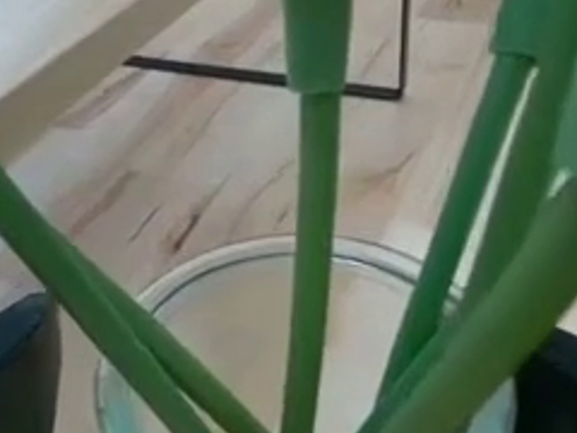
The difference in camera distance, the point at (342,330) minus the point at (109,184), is -270 mm.
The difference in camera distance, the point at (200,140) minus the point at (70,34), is 246 mm.
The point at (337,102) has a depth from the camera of 88 mm.
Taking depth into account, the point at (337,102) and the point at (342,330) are 34 mm apart.
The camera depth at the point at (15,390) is 82 mm.
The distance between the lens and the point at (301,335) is 92 mm.
